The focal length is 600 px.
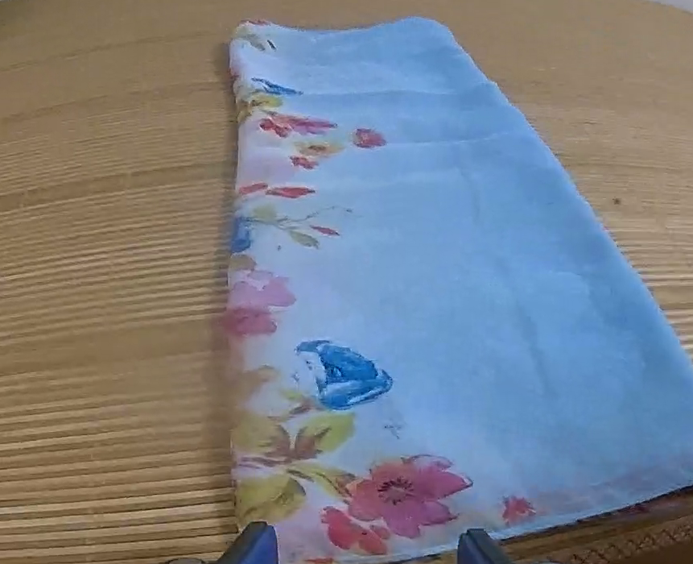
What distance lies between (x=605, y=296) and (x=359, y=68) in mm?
266

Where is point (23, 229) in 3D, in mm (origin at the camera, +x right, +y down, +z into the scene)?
(-188, -37, 316)

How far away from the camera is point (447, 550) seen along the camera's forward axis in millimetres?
178

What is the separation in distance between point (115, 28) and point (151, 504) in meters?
0.491

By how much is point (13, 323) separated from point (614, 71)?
54.9 cm

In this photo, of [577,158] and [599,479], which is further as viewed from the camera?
[577,158]

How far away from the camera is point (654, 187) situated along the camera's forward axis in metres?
0.382

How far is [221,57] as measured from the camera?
0.479 m

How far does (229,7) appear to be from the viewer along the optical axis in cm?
56.1

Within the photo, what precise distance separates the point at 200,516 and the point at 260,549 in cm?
9.8

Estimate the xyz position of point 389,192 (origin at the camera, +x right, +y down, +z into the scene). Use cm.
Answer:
(2.3, -4.9, 32.4)

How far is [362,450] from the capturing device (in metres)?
0.204

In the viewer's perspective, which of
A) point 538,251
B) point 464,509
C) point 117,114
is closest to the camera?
point 464,509

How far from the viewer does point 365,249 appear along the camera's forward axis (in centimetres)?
28.7

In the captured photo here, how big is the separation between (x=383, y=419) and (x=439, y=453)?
0.024 m

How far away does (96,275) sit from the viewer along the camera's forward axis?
11.42 inches

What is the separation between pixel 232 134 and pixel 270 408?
0.229m

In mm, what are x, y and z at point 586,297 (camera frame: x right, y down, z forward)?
(113, 5, 269)

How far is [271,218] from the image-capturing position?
0.980ft

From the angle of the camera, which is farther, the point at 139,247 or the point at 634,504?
the point at 139,247

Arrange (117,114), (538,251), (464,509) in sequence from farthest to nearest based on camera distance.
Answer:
(117,114) → (538,251) → (464,509)

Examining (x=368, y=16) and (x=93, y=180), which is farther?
(x=368, y=16)

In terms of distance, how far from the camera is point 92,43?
50.2 cm
